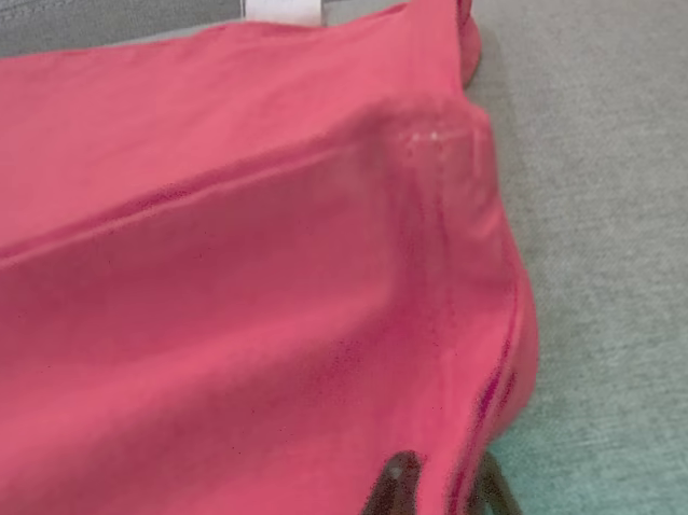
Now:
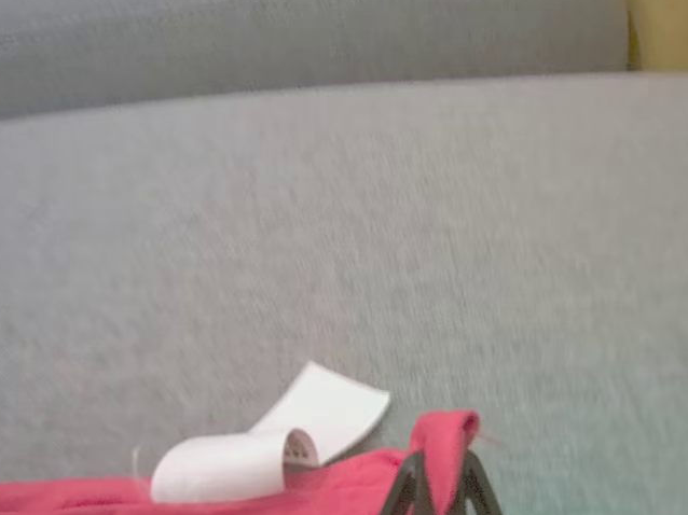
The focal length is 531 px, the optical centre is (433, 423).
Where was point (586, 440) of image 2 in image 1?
[684, 254]
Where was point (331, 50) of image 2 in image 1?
out of view
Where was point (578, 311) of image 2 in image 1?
[652, 141]
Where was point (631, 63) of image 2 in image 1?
out of view
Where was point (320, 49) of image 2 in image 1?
out of view
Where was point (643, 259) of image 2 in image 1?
out of view
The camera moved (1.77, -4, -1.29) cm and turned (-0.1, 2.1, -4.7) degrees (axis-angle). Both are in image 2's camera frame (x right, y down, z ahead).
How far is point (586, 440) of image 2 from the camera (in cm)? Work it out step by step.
In image 1: (684, 254)
Lens distortion: small
Corrected for the turn = (684, 254) rotated by (0.1, -2.1, 4.7) degrees = (673, 276)
Parallax in y = 276 - 440 = -164 px
Pixels from centre = 276 - 423 = -147 px
Depth = (focal length · move down - pixels from centre · move ahead) / parallax = (531 · (-4) - (-147) · (-1.29)) / (-164) = (-2124 - 189.63) / (-164) = -2313.63 / (-164) = 14.1 cm
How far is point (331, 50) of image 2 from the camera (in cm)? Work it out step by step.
In image 1: out of view, so can't triangulate
Estimated depth ≈ 34.1 cm
